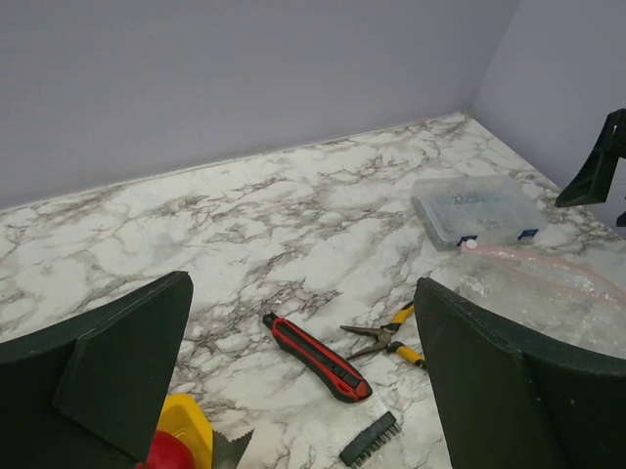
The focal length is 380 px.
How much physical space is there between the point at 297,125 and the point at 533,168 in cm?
51.4

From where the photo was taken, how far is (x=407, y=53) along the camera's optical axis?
0.736 meters

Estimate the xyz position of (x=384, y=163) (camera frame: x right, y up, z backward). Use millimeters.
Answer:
(138, 150, -762)

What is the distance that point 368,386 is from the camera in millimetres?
451

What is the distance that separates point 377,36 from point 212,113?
321 mm

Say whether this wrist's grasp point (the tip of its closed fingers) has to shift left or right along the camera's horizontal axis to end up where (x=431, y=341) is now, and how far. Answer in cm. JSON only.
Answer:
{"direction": "right", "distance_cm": 4.4}

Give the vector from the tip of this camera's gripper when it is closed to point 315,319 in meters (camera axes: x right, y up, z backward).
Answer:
(0.006, -0.089, -0.366)

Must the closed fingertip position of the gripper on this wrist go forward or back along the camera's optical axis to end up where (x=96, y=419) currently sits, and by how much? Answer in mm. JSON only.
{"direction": "back", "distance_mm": 63}

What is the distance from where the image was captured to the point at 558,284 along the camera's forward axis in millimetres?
609

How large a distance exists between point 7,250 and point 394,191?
611 mm

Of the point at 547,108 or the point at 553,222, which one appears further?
the point at 547,108

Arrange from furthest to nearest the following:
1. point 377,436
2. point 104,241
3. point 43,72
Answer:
point 104,241 > point 43,72 > point 377,436

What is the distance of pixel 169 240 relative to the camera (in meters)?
0.571

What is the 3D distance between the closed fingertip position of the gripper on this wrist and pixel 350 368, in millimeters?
343

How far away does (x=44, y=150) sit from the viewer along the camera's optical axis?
1.802ft

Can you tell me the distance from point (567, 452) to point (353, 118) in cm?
78.3

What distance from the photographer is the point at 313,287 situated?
54.9 cm

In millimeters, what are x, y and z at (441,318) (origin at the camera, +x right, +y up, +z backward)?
(38, -24, -117)

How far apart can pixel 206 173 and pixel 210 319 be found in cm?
29.2

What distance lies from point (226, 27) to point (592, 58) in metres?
0.655

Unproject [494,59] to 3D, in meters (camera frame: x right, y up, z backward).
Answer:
(0.406, 0.409, -0.861)

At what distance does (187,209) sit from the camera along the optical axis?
0.617 metres

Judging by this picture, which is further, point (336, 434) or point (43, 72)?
point (43, 72)

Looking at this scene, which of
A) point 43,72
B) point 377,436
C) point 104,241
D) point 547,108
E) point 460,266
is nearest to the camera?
point 377,436

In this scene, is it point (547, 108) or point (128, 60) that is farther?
point (547, 108)

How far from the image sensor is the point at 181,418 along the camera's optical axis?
369 millimetres

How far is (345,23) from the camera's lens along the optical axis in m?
0.630
